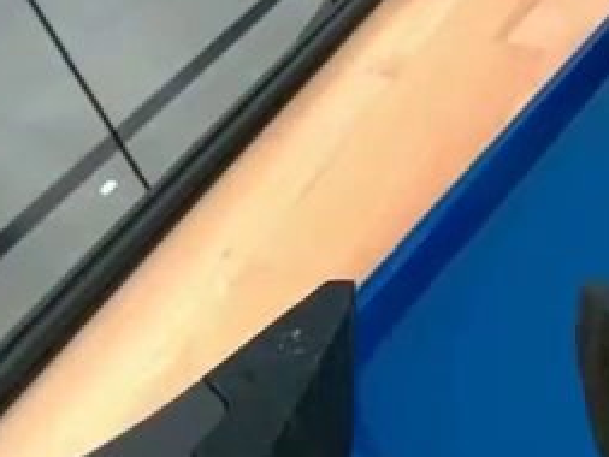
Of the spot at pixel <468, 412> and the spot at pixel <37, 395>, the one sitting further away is the spot at pixel <37, 395>.
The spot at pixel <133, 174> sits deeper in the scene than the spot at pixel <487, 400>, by 164.6cm.
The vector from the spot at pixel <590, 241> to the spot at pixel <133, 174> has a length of 170.1cm.
